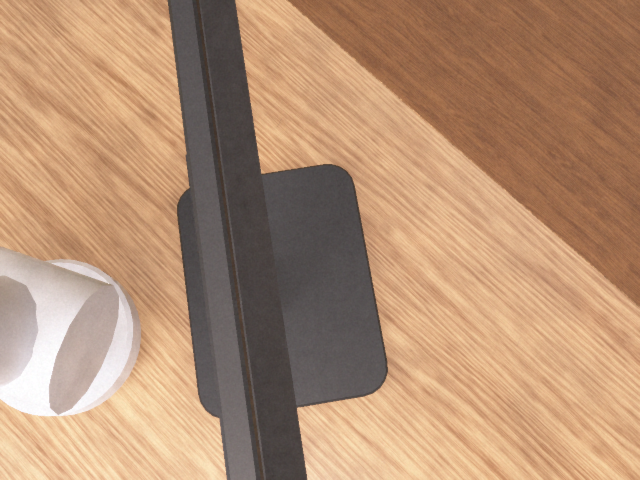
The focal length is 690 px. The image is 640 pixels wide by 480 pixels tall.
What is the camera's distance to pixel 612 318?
0.632 metres

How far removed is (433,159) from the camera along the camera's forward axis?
2.201 feet

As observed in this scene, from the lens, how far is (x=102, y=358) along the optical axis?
56.7 centimetres

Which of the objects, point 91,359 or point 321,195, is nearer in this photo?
point 91,359

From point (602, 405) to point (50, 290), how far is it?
47.2 cm

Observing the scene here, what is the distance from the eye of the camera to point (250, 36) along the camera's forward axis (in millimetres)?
705

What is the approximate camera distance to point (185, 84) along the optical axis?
18.8 cm

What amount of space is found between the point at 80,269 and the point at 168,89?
20.3cm

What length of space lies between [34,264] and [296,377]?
0.781ft

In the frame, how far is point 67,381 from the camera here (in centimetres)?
50.9

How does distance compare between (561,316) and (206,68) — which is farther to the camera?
(561,316)

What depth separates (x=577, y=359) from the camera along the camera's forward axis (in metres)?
0.623

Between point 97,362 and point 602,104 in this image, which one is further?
point 602,104

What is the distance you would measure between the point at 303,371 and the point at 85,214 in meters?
0.256

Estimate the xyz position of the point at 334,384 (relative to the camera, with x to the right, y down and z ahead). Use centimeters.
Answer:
(1.3, 12.7, 60.9)

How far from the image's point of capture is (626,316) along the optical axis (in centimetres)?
63.3

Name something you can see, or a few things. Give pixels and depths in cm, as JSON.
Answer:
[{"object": "monitor", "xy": [304, 258], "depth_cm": 63.7}]

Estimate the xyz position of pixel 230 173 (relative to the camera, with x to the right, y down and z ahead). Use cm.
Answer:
(-2.8, -2.1, 21.3)
